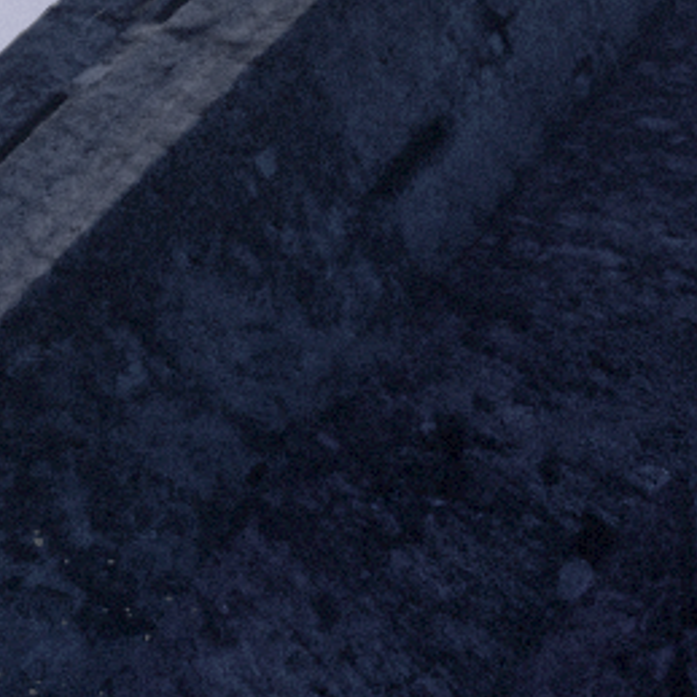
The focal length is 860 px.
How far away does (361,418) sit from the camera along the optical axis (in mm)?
6214

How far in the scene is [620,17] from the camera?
6.91m

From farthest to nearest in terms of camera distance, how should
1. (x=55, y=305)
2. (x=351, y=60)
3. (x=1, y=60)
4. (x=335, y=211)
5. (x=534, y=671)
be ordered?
(x=1, y=60) → (x=335, y=211) → (x=351, y=60) → (x=534, y=671) → (x=55, y=305)

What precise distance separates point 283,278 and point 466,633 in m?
2.19

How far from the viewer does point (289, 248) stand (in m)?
5.48

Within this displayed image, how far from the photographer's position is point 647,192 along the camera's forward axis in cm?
637

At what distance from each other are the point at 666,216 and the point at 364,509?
2783 mm

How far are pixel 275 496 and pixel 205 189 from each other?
229 cm

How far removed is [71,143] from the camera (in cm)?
518

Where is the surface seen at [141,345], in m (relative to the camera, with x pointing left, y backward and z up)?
(1.22, -4.98, 0.02)

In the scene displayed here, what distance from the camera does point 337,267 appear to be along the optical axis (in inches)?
230

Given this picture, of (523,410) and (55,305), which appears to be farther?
(523,410)

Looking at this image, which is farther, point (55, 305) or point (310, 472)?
point (310, 472)

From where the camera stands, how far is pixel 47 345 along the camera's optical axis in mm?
4545

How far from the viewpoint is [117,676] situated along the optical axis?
5814 mm

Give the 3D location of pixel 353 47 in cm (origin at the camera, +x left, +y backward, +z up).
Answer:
(-3, -521, 187)

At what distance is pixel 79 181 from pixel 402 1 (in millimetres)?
2343

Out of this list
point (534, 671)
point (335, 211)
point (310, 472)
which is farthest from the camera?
point (310, 472)

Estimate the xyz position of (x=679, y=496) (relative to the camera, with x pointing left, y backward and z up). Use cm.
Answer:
(-159, -495, -67)

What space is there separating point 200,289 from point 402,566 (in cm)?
199

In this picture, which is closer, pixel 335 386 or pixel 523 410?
pixel 523 410

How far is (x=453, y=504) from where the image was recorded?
5588 mm

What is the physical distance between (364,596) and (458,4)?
3763mm
